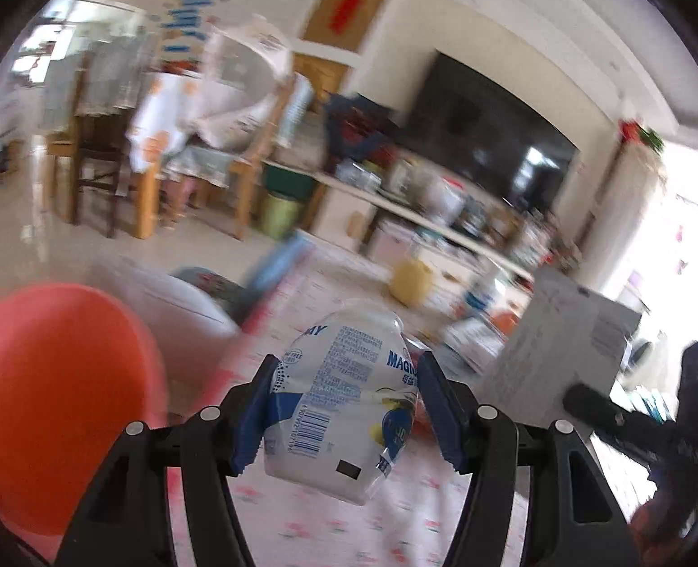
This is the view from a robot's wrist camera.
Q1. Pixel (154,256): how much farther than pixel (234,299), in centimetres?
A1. 62.8 cm

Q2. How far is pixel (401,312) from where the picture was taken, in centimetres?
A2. 44.7 cm

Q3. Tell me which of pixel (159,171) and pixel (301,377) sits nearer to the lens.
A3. pixel (301,377)

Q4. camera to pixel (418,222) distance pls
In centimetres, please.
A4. 143.7 cm

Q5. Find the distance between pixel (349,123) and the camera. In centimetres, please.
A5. 128.5 cm

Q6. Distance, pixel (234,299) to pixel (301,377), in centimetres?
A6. 30.3 cm

